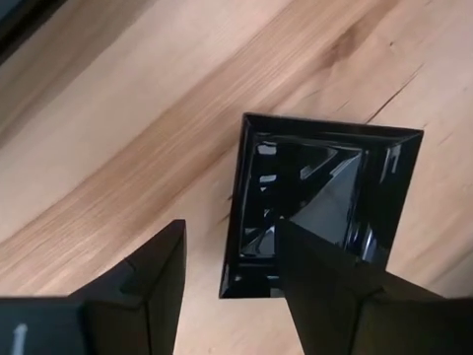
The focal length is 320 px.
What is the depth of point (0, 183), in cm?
10.0
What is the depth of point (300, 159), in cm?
11.2
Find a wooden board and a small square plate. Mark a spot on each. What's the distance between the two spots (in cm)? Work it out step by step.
Wooden board: at (81, 153), depth ≈ 10.2 cm
Small square plate: at (324, 171), depth ≈ 11.4 cm
Offset across the image ≈ 8.3 cm
Depth offset = 11.4 - 10.2 = 1.2 cm
Total distance = √(offset across the image² + depth offset²) = √(8.3² + 1.2²) = 8.4 cm
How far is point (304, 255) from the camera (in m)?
0.081
